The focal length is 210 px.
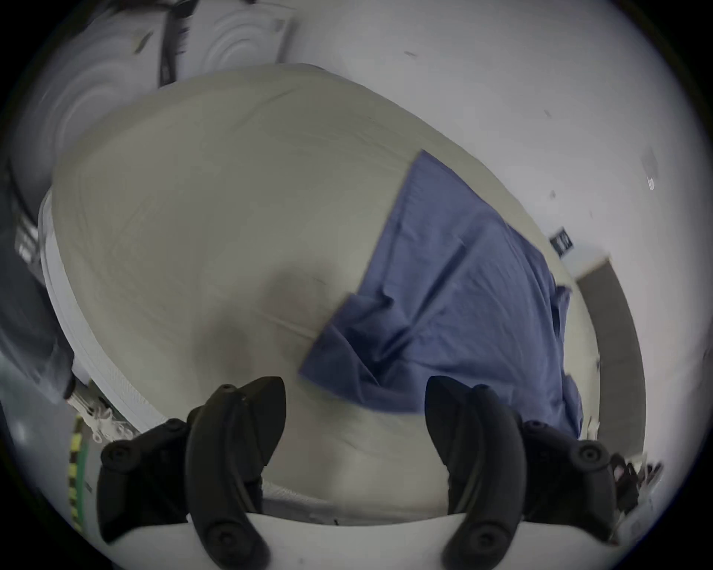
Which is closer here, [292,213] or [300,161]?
[292,213]

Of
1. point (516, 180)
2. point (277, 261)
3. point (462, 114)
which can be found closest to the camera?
point (277, 261)

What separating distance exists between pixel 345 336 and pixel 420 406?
91 mm

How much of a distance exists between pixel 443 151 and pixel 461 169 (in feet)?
0.276

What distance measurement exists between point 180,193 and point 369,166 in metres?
0.251

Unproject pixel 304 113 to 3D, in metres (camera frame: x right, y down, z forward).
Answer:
(-0.093, -0.307, 0.286)

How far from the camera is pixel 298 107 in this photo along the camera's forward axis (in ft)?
0.952

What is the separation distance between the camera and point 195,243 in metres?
0.135

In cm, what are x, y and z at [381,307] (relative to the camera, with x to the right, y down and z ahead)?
(2.1, 1.9, 18.5)

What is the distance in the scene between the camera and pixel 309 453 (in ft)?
0.374

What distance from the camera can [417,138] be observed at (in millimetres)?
476

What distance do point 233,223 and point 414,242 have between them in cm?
19.7

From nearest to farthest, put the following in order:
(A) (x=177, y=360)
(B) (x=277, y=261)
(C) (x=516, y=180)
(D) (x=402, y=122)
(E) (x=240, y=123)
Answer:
(A) (x=177, y=360) → (B) (x=277, y=261) → (E) (x=240, y=123) → (D) (x=402, y=122) → (C) (x=516, y=180)

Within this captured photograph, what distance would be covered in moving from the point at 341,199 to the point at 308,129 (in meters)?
0.163

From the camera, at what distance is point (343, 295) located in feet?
0.575

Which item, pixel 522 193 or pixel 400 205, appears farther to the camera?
pixel 522 193

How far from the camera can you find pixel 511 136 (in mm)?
628

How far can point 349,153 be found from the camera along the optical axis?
277 millimetres

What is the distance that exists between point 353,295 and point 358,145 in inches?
10.76

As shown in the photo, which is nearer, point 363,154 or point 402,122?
point 363,154

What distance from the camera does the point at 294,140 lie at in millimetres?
238

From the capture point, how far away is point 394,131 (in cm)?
42.2

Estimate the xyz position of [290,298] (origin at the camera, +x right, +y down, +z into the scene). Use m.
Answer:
(-0.050, 0.009, 0.154)
